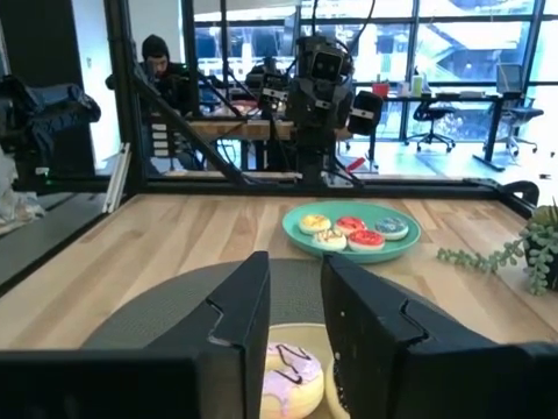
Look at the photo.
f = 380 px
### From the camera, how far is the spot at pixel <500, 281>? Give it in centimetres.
about 46.4 cm

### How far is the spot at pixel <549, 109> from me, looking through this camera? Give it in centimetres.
about 443.5 cm

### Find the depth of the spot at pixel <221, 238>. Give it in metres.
about 0.576 m

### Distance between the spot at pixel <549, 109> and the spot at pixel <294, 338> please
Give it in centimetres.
about 530.3 cm

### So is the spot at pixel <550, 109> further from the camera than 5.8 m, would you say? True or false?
false

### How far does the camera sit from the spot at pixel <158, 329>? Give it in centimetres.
about 36.7 cm

